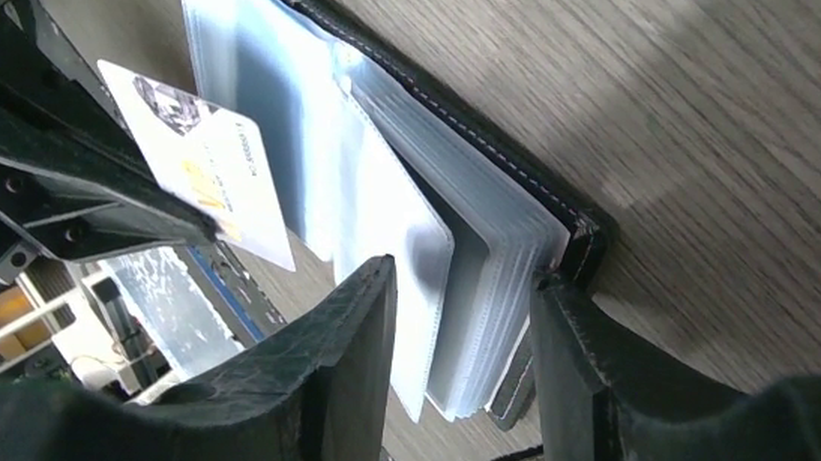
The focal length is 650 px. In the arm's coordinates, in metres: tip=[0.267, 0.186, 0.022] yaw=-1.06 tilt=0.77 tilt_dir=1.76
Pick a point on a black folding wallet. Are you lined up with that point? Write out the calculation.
Black folding wallet: at (590, 225)
Spot straight below the gripper: (460, 274)
Gap right in the picture ≈ 0.024 m
Gap up in the picture ≈ 0.021 m
Picture right, in the arm's axes = (cos(yaw), sin(yaw)) = (cos(-1.06), sin(-1.06)) = (0.489, -0.872)
Picture up, in the arm's axes = (-sin(yaw), cos(yaw)) = (0.872, 0.489)
Move = gap right · picture right + gap up · picture up = 0.024 · (0.489, -0.872) + 0.021 · (0.872, 0.489) = (0.030, -0.011) m
Target = tip + move = (0.267, 0.186) + (0.030, -0.011) = (0.297, 0.175) m
Distance to move = √(0.030² + (-0.011)²) = 0.032 m
Lined up (within 0.02 m)? 0.032 ≥ 0.02, so no
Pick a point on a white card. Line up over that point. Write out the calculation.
White card: at (201, 143)
Spot straight below the gripper: (460, 274)
Gap right in the picture ≈ -0.099 m
Gap up in the picture ≈ -0.002 m
Picture right, in the arm's axes = (cos(yaw), sin(yaw)) = (cos(-1.06), sin(-1.06)) = (0.489, -0.872)
Picture up, in the arm's axes = (-sin(yaw), cos(yaw)) = (0.872, 0.489)
Move = gap right · picture right + gap up · picture up = -0.099 · (0.489, -0.872) + (-0.002) · (0.872, 0.489) = (-0.050, 0.085) m
Target = tip + move = (0.267, 0.186) + (-0.050, 0.085) = (0.217, 0.271) m
Distance to move = √((-0.050)² + 0.085²) = 0.099 m
Lined up before the move (within 0.02 m)? 0.099 ≥ 0.02, so no
